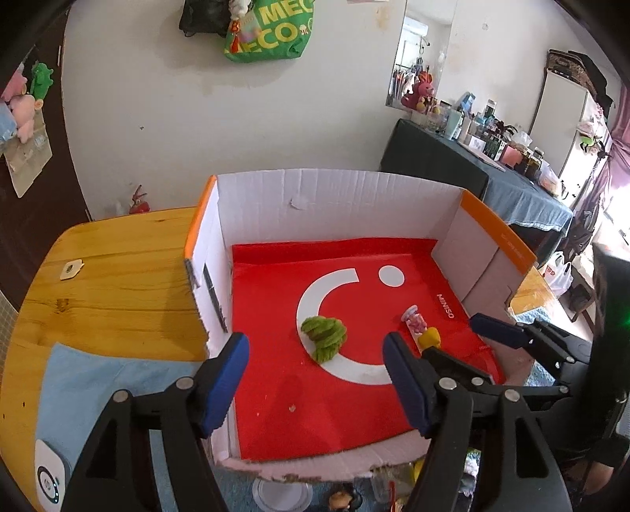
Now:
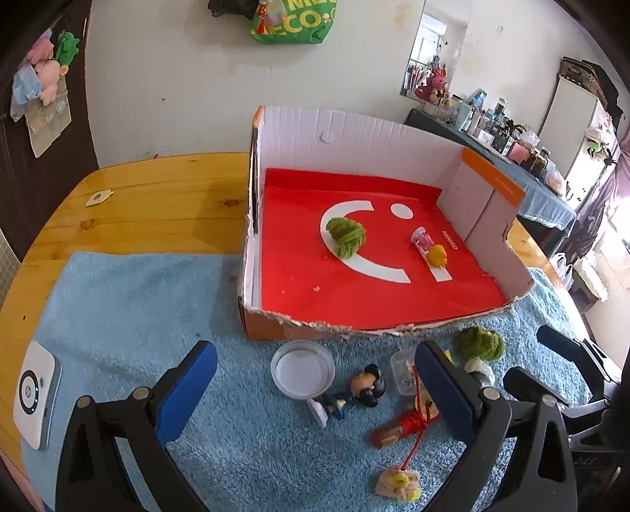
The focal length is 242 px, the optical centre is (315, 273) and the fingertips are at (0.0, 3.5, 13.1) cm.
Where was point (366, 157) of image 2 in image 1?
[347, 218]
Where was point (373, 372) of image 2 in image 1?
[350, 493]
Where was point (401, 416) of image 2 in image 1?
out of view
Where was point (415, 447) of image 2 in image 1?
out of view
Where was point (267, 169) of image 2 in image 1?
[233, 246]
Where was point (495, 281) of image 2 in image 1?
[493, 352]
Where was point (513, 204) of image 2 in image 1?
[519, 268]
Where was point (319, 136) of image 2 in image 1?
[289, 203]
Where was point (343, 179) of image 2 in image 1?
[322, 247]
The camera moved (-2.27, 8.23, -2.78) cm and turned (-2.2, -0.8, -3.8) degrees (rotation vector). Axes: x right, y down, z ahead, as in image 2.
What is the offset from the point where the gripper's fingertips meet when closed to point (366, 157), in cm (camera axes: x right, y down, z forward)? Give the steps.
Same point in image 1: (347, 218)
Lens distortion: too large to triangulate
Estimated depth ~ 27.9 cm
Right of the camera ~ 6.5 cm
Down from the camera ~ -14.8 cm
Offset = (right, down, depth) - fingertips = (6.5, -14.8, 27.9) - (0.0, 3.5, 13.1) = (6.5, -18.3, 14.8) cm
Between the fingers? no
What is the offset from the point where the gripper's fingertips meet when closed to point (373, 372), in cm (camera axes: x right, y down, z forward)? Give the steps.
Same point in image 1: (350, 493)
Lens distortion: too large to triangulate
Estimated depth ~ 14.6 cm
Right of the camera ~ 3.8 cm
Down from the camera ~ 6.5 cm
Offset = (right, down, depth) - fingertips = (3.8, 6.5, 14.6) - (0.0, 3.5, 13.1) = (3.8, 3.0, 1.5) cm
Between the fingers? no
